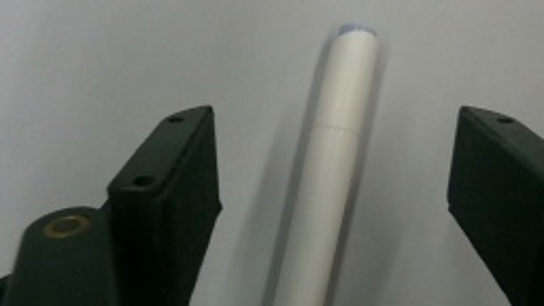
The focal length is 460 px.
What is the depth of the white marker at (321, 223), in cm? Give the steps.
True span ≈ 1.2 cm
Endpoints: (292, 217), (339, 228)
Span in pixels = √((339 − 292)² + (228 − 217)²) = 48 px
Distance from the camera = focal length × true span / span in pixels = 460 × 1.2 / 48 = 11.5 cm
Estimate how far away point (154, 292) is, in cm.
7.5
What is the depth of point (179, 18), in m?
0.131
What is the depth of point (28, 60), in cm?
12.9
